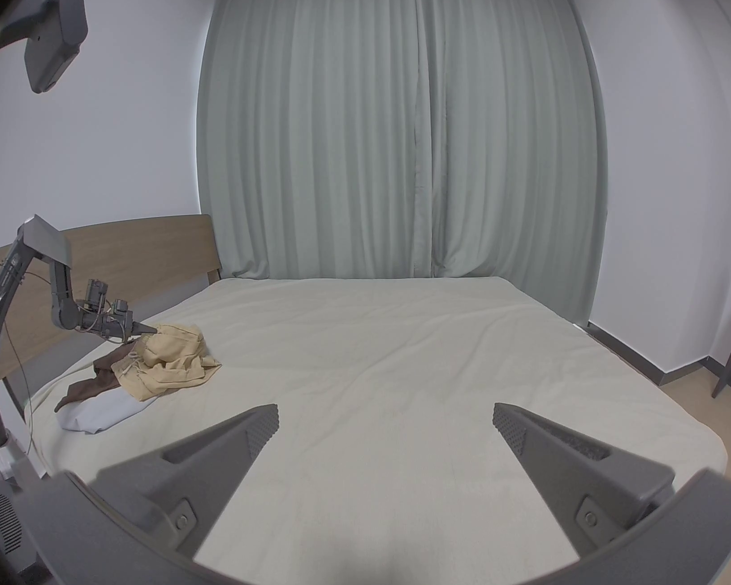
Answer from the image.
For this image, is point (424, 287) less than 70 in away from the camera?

Yes.

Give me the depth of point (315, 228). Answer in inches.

Approximately 57.3 in.

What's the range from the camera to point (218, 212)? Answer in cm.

Close to 139.5 cm.

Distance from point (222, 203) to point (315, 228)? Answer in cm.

Best guess: 67.4 cm.

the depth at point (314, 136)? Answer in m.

It's about 1.260 m away.

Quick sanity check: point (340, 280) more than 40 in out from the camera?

Yes.

